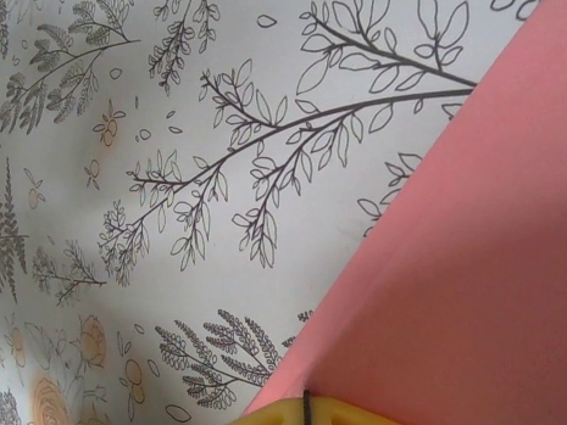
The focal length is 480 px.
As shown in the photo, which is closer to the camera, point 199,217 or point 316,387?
point 316,387

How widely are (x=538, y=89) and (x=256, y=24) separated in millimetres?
60

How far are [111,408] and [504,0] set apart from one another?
0.15 m

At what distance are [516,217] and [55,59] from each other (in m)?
0.16

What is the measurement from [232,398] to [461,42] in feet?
0.29

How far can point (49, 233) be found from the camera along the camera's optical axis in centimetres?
17.9

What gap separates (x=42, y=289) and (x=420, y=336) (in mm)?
161

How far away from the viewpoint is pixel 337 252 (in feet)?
0.29

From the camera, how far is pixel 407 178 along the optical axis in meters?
0.08

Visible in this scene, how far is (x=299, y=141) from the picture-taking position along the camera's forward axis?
0.10 m

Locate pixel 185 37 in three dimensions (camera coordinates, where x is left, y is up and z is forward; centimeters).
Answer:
(2.4, 4.2, 11.8)

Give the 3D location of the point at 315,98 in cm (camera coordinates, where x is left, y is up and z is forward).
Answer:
(-0.6, 2.2, 9.2)

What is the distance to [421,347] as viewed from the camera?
7.5 centimetres

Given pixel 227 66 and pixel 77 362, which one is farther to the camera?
pixel 77 362

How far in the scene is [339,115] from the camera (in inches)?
3.46

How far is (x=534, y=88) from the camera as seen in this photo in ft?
0.21

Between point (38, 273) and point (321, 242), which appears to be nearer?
point (321, 242)

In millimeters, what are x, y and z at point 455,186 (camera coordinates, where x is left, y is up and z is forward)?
(-26, 4, 71)

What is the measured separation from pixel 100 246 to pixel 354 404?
101 millimetres

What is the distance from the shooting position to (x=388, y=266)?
0.08 m

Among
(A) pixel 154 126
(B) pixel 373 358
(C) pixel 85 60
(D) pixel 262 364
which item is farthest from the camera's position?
(C) pixel 85 60

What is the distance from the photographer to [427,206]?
7.4 centimetres

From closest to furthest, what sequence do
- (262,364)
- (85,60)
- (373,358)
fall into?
(373,358) < (262,364) < (85,60)
